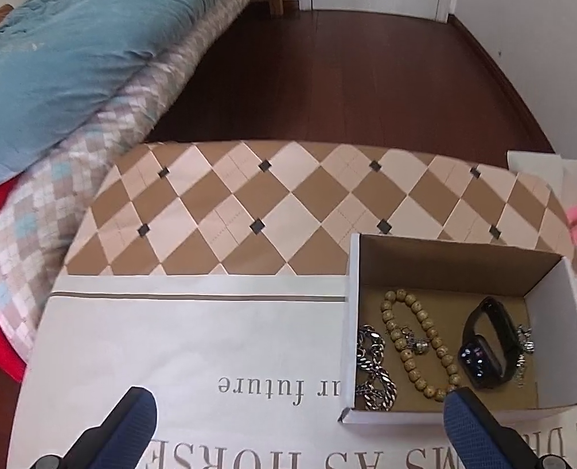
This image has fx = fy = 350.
Tell me the distance between the camera and the cloth-covered table at <198, 345>. Give it in inches.
Answer:
approximately 10.6 inches
Would the open cardboard box at <561, 340> be more than 6 inches from the camera in this shot? True or false?
Answer:
true
Which is nearest the camera out of the black smartwatch at <488, 351> and the point at <229, 368>?
Answer:
the black smartwatch at <488, 351>
depth from camera for the point at <100, 210>
Give it in inches.
Answer:
approximately 14.5 inches
In this picture, how far from the camera is the point at <491, 177>? Give it in inches.
Answer:
approximately 14.3 inches
If you measured from the camera, would the point at <188, 182> or the point at <280, 305> be closer?
Answer:
the point at <280, 305>
What's the distance to the point at <290, 452> from the camera position? Give it in inches.
Answer:
approximately 8.5 inches
I'm checking: the point at <519, 34> further than 28 inches from the camera? True or false?
Answer:
true
